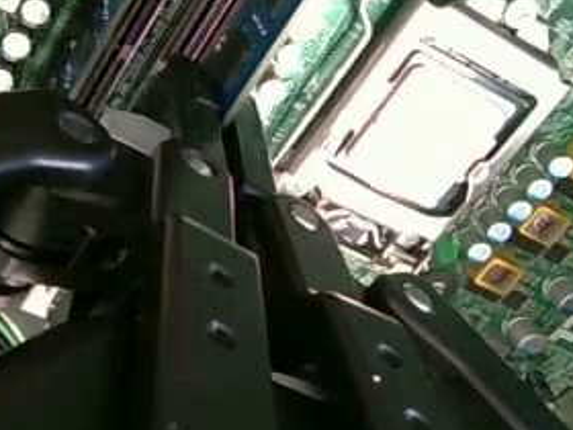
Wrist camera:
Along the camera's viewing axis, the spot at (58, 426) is 3 in out.
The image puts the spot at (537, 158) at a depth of 8 in.
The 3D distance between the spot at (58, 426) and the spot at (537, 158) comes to 6 in.
